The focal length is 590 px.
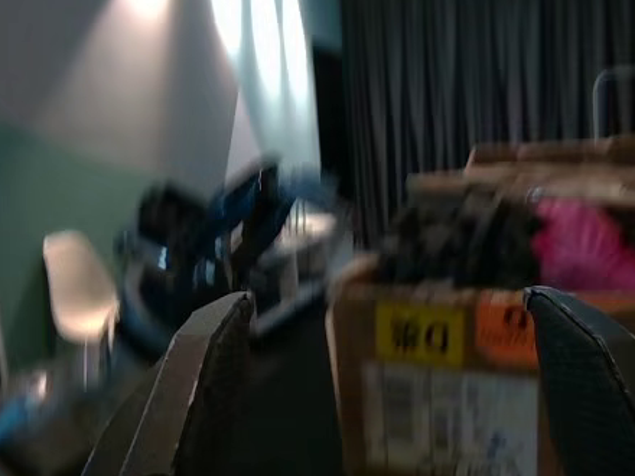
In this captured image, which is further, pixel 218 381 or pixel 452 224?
pixel 452 224

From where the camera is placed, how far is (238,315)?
0.098 meters

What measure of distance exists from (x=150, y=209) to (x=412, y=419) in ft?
0.925

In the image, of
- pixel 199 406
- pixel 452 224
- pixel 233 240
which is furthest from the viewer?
pixel 452 224

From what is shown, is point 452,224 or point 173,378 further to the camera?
point 452,224

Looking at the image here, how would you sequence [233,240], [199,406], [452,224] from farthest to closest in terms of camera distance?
[452,224] > [233,240] > [199,406]

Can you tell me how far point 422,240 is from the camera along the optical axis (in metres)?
0.550

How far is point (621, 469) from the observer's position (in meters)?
0.073

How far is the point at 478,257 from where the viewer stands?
0.485 meters

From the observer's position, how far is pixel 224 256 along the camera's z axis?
1.142 ft

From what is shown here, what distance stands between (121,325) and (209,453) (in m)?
0.277

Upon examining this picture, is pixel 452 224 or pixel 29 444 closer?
pixel 29 444

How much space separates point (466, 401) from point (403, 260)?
0.154 metres

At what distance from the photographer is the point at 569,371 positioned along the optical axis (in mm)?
90

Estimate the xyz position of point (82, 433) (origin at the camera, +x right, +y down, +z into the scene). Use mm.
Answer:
(-140, 117, 358)

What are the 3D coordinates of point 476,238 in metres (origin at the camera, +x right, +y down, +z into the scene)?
(0.136, 0.000, 0.491)

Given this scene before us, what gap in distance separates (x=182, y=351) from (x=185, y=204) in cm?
28.9

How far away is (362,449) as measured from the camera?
520mm

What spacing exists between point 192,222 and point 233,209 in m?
0.025

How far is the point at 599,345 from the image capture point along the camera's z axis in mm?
82

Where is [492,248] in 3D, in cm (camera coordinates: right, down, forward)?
(14.7, 0.9, 48.1)

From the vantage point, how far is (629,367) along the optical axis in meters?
0.078

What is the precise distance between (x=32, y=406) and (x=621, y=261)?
0.449 metres
